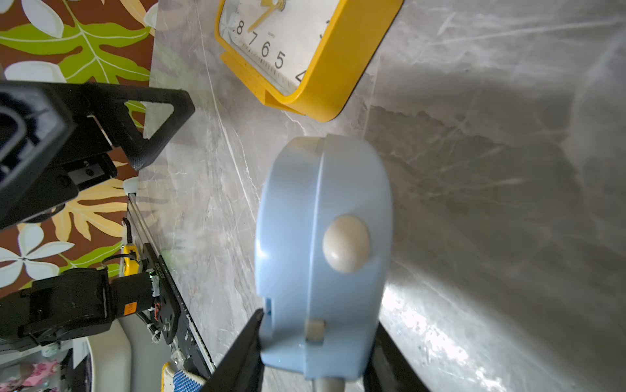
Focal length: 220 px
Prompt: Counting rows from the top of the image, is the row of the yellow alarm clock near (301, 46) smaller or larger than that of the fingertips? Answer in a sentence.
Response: The row number is smaller for the yellow alarm clock near (301, 46).

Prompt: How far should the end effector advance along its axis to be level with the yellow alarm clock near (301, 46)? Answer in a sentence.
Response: The approach-axis offset between the TCP and the yellow alarm clock near (301, 46) is 0.114 m.

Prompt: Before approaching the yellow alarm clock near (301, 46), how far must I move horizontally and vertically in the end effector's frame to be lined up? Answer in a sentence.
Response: It's 0.009 m to the left and 0.105 m up in the gripper's frame.

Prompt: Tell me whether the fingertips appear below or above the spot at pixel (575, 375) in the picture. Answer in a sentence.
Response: The fingertips appear above the spot at pixel (575, 375) in the picture.

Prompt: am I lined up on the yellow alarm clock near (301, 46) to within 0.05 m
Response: No

